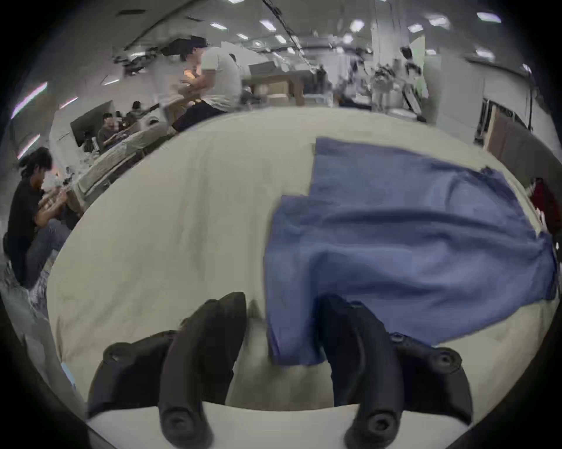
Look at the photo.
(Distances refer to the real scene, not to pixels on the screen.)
How far would I have to move to get from point (278, 262) to point (395, 119) in a straight line?
~762 millimeters
what's the real distance point (380, 150) to point (423, 224)
~160 millimeters
Does point (278, 262) fall at a range of less than 270 millimeters from the camera? Yes or no?
Yes
Point (296, 112) is how far from the camera?
~566 millimeters
the depth at point (380, 150)?
~249 millimeters
